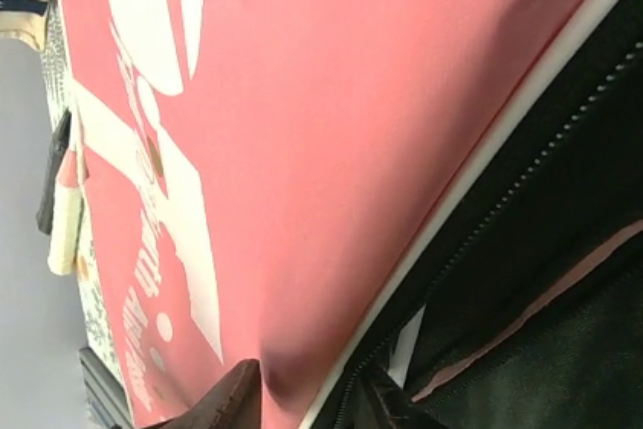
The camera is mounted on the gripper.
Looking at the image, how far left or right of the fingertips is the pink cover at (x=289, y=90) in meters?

That's 0.002 m to the left.

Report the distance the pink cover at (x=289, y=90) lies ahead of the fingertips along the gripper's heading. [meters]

The pink cover at (x=289, y=90): 0.024 m.

